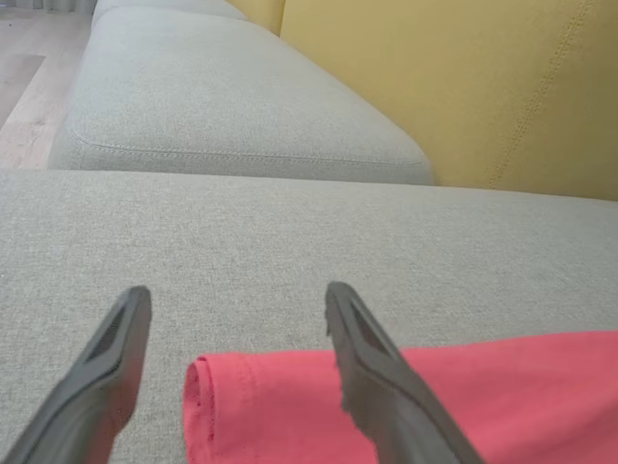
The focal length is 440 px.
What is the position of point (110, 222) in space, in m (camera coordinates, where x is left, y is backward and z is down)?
(0.143, -0.304, -0.008)

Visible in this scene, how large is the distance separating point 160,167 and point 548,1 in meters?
0.534

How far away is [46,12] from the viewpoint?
287.0cm

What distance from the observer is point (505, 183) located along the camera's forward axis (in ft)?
2.316

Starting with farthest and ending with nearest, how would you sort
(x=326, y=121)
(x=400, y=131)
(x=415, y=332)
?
1. (x=400, y=131)
2. (x=326, y=121)
3. (x=415, y=332)

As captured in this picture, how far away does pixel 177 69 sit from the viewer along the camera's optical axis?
749mm

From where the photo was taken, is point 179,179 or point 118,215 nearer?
point 118,215

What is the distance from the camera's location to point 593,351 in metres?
0.278

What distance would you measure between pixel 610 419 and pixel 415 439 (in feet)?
0.718

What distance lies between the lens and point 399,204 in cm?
43.6

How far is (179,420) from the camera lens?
0.606 feet

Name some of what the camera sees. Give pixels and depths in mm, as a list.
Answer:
- red hem [207, 404]: 174 mm

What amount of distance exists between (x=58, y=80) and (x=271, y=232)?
1.805 meters

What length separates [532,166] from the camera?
2.264 ft

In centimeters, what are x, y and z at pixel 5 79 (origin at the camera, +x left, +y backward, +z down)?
(118.6, -160.3, -61.1)

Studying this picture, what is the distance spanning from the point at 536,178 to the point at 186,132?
0.503 m

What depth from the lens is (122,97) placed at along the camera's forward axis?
1.998 ft

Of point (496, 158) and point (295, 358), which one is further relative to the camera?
point (496, 158)
